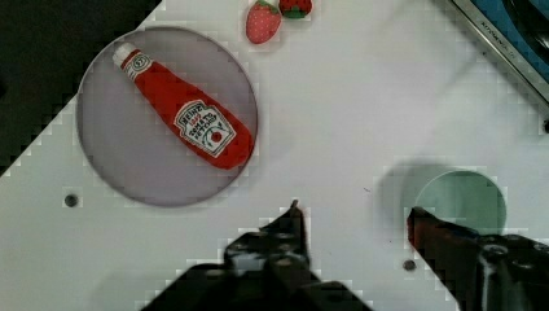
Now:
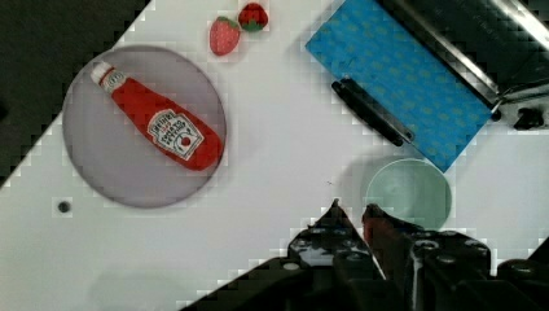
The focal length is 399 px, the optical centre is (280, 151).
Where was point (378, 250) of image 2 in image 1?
on the gripper
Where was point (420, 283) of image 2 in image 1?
on the gripper
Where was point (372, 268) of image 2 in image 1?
on the gripper
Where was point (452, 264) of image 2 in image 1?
on the gripper
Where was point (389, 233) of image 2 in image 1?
on the gripper
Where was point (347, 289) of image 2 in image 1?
on the gripper
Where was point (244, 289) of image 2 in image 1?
on the gripper
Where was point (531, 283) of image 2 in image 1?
on the gripper
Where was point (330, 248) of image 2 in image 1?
on the gripper
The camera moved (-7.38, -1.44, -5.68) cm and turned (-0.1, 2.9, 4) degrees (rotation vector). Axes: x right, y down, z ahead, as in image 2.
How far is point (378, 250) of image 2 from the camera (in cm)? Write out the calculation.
Match in image 1: it moves with the camera, so can't triangulate
Depth ≈ 15.1 cm
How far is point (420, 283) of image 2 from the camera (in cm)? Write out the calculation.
Match in image 1: it moves with the camera, so can't triangulate
Depth ≈ 12.2 cm
